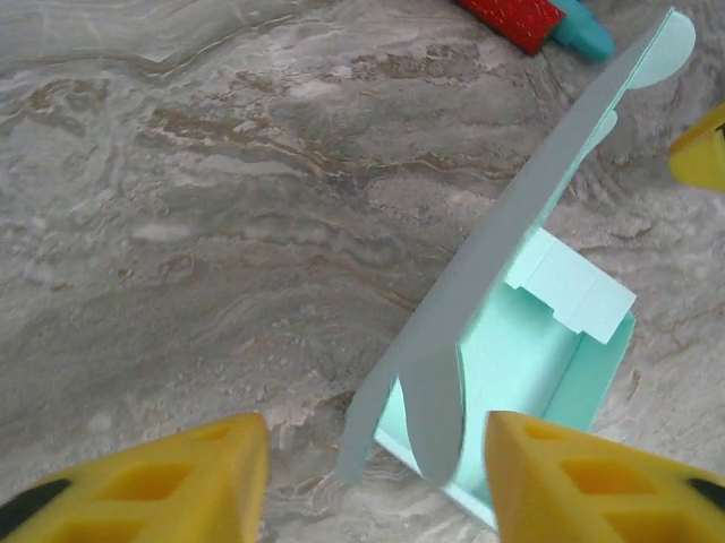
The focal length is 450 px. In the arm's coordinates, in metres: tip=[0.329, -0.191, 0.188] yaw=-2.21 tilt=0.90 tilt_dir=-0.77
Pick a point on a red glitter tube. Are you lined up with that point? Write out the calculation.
Red glitter tube: pixel (527, 23)
Where the gripper would land if lowered straight down: (325, 464)
Offset right in the picture ~ 0.154 m
Offset up in the picture ~ 0.344 m
Picture right, in the arm's axes = (cos(yaw), sin(yaw)) = (cos(-2.21), sin(-2.21)) = (-0.597, -0.803)
Picture up, in the arm's axes = (-sin(yaw), cos(yaw)) = (0.803, -0.597)
Move = offset right * picture right + offset up * picture up = 0.154 * (-0.597, -0.803) + 0.344 * (0.803, -0.597) = (0.184, -0.329) m
Goal = tip + move = (0.329, -0.191) + (0.184, -0.329) = (0.513, -0.520) m
Distance to move = sqrt(0.184**2 + (-0.329)**2) = 0.377 m
Lined up (within 0.02 m)? 0.377 >= 0.02, so no
